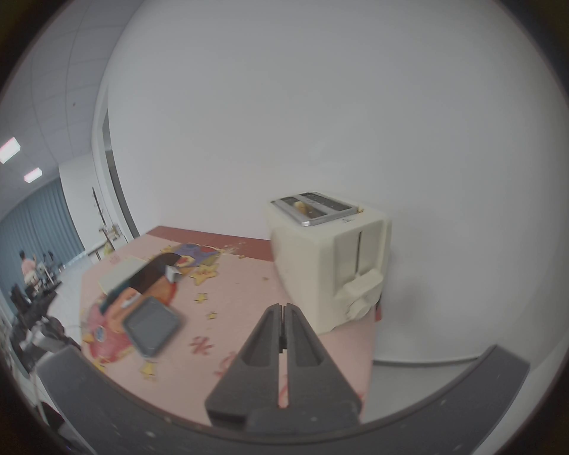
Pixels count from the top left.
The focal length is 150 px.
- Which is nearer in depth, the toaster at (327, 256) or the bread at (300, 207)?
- The toaster
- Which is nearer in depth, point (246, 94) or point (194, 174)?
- Point (246, 94)
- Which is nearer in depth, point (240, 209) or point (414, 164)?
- Point (414, 164)
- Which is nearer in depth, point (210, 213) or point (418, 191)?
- Point (418, 191)
